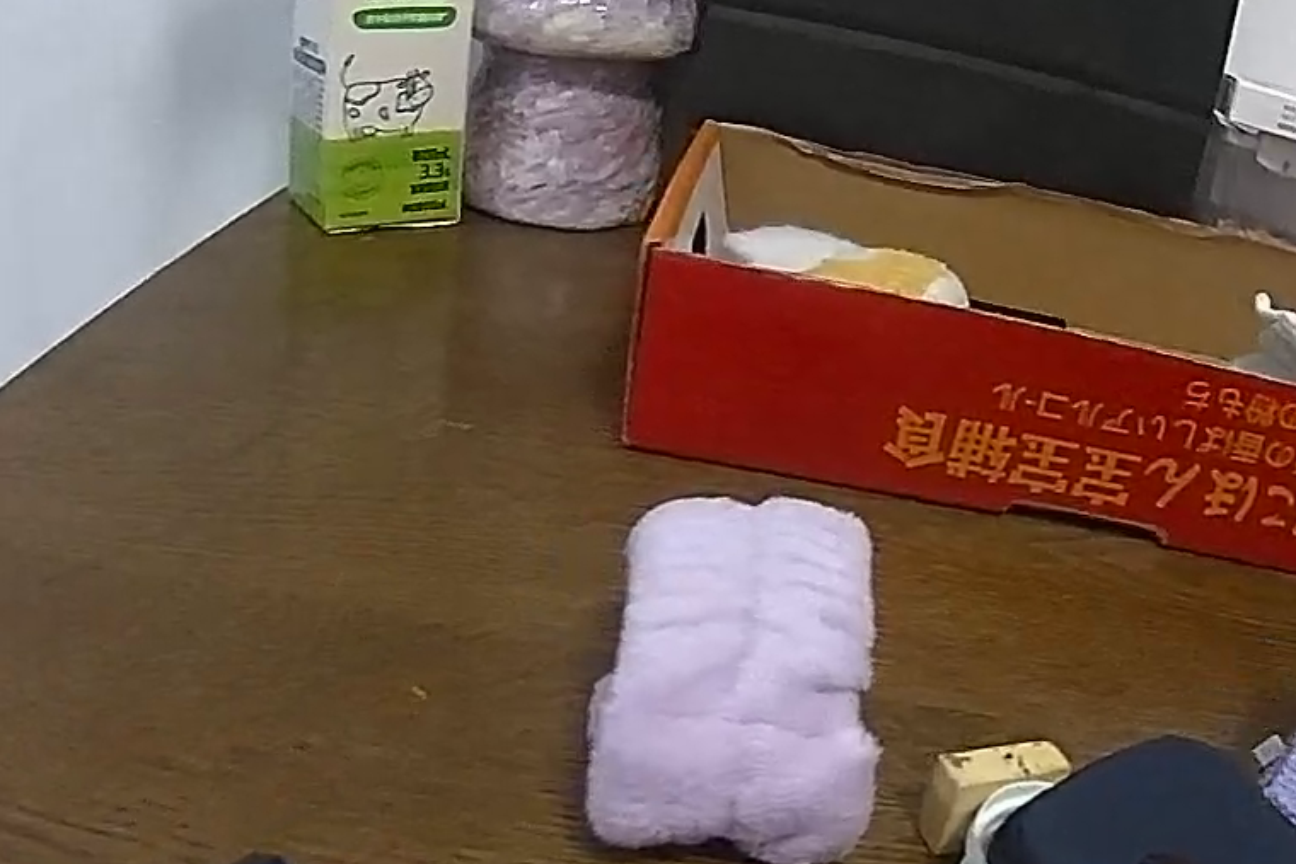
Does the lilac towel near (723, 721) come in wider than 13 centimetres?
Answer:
No
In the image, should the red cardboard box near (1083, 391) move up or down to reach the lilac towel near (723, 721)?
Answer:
Down
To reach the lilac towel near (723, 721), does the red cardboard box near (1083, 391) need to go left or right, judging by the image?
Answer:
Left
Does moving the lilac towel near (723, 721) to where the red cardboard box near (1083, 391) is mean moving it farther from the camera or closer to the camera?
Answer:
Farther
